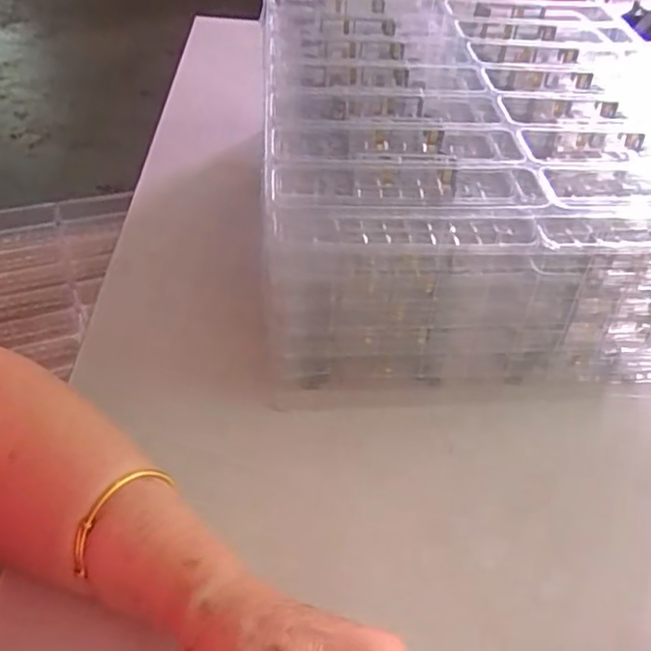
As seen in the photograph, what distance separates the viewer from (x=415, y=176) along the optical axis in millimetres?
426

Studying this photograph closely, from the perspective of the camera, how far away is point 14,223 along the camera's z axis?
1.023 m

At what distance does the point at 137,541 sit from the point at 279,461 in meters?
0.133

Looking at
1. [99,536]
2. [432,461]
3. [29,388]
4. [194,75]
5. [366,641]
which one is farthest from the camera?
[194,75]

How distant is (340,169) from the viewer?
1.358 feet

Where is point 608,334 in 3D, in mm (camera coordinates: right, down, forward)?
(213, 7, 458)

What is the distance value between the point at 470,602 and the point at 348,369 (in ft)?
0.585

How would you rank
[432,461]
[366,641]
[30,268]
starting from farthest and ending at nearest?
[30,268] > [432,461] > [366,641]

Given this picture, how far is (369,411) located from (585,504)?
6.36 inches

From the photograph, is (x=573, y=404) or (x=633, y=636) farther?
(x=573, y=404)

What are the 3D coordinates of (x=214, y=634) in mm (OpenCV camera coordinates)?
(-47, 132, 266)

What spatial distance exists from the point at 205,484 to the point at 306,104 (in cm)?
31.4

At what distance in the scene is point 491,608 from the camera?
35.3 centimetres

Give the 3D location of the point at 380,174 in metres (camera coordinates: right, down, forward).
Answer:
(0.038, -0.100, 0.424)

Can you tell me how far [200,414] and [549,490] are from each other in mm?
249

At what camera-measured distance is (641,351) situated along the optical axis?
0.464 m

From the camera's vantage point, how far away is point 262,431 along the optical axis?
0.440 metres

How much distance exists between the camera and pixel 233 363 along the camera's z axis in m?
0.476

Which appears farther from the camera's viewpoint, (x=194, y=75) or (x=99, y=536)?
(x=194, y=75)

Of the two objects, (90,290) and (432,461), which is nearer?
(432,461)

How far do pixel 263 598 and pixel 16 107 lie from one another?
2.553 meters

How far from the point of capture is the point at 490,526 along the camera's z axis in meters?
0.393

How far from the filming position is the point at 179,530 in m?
0.308
